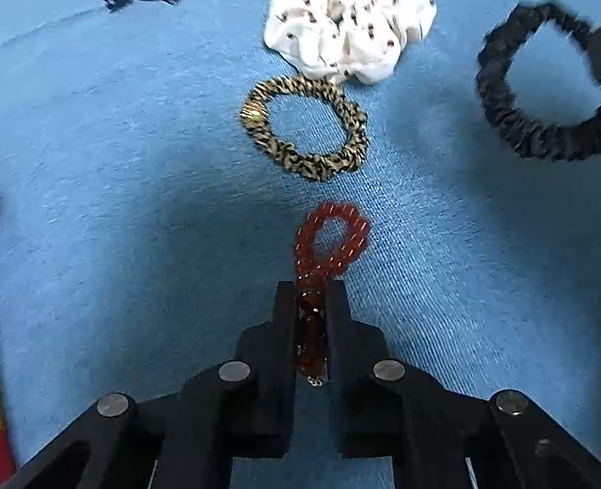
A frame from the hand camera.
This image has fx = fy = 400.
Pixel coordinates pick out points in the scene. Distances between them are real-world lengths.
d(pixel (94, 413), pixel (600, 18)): 42.2 cm
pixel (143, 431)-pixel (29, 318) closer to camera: pixel (143, 431)
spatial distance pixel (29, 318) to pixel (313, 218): 12.9 cm
